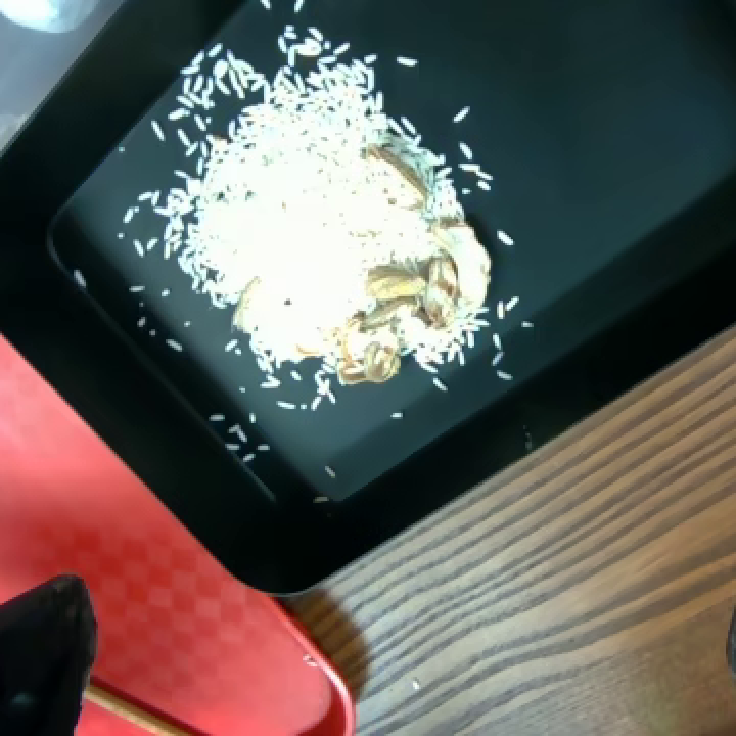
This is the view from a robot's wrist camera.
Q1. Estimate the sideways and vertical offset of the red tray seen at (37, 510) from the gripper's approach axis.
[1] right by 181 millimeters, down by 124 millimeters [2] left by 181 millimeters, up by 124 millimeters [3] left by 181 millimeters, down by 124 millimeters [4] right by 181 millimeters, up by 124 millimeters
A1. 3

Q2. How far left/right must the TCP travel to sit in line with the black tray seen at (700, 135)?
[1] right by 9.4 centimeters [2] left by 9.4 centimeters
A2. 1

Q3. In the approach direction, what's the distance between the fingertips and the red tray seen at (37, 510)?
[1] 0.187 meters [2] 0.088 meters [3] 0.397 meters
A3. 1

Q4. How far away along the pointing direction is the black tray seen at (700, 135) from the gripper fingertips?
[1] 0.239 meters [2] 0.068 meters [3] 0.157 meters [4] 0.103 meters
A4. 3

